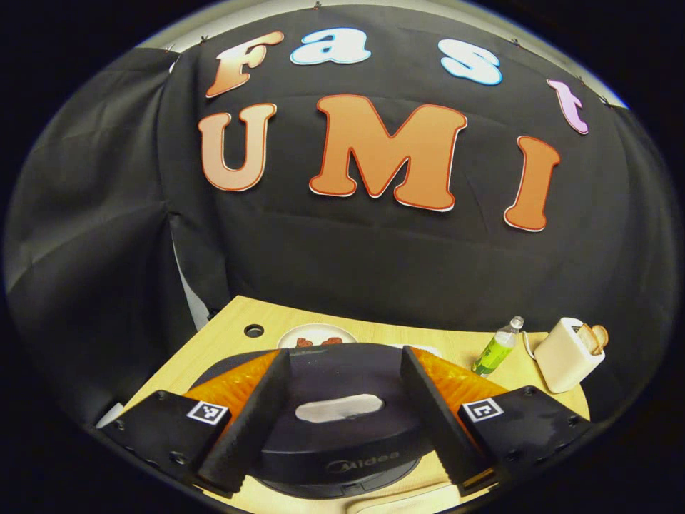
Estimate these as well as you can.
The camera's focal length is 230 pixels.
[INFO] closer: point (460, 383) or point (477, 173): point (460, 383)
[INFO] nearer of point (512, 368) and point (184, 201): point (512, 368)
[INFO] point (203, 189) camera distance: 0.709 m
